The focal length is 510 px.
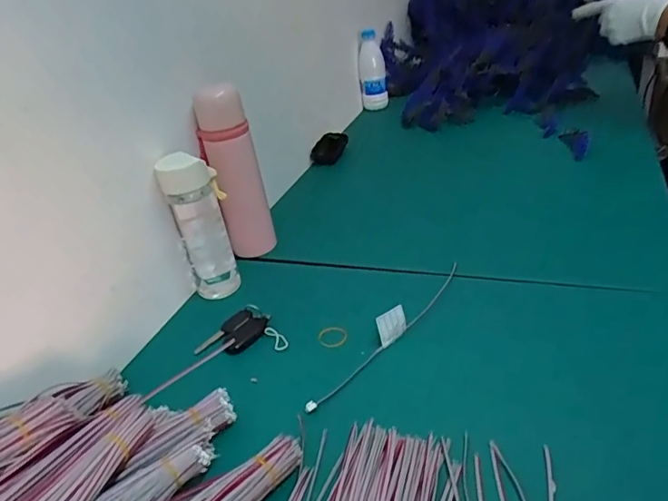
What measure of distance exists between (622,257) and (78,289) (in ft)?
3.565

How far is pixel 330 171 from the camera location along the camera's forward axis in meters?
0.994

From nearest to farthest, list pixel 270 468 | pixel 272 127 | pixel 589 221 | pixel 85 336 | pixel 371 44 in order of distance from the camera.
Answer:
pixel 270 468 < pixel 85 336 < pixel 272 127 < pixel 589 221 < pixel 371 44

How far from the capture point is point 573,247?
1106mm

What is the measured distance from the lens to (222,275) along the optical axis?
69.1cm

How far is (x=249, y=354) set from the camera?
57.8 centimetres

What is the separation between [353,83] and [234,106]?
0.593 m

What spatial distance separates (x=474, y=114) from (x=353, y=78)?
28.5 centimetres

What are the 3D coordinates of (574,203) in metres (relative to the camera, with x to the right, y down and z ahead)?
(0.473, -0.092, 1.007)

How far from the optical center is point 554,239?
3.570 ft

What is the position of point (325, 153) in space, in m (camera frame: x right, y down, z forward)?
(-0.017, -0.187, 0.993)

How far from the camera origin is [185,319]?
672 mm

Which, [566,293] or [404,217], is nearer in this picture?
[566,293]

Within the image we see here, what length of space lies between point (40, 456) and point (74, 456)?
2.7cm

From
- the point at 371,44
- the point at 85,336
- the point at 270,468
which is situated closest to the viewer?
the point at 270,468

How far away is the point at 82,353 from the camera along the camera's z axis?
543 mm

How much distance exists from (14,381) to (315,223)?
2.305 feet

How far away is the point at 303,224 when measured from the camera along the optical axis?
1114 mm

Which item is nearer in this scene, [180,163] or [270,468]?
[270,468]

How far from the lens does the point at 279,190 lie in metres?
1.079

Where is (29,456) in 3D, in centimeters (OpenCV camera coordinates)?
(-23.7, 16.0, 39.9)

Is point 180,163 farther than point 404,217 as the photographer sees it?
No

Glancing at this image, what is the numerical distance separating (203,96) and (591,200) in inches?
30.52
